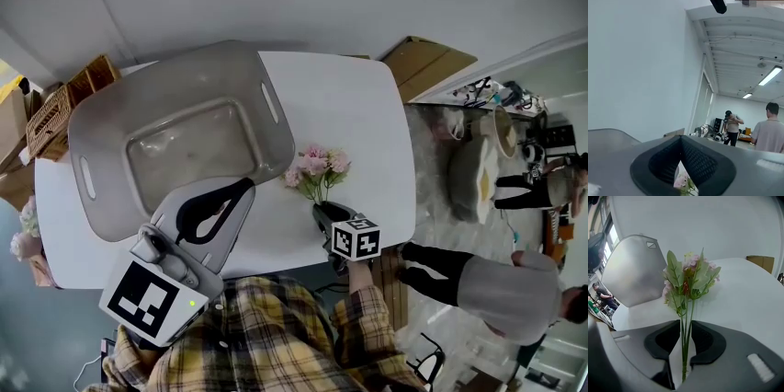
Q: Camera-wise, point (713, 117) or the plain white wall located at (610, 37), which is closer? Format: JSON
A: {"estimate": "plain white wall located at (610, 37)"}
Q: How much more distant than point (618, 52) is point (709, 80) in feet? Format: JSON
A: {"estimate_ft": 9.8}
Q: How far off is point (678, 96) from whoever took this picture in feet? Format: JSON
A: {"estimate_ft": 3.8}
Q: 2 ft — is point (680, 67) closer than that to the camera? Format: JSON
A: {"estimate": false}
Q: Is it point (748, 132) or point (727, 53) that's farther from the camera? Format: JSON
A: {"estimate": "point (748, 132)"}
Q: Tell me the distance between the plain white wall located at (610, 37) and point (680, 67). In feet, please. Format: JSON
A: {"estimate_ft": 2.7}
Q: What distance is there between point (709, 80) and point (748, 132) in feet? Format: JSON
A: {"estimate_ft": 12.7}
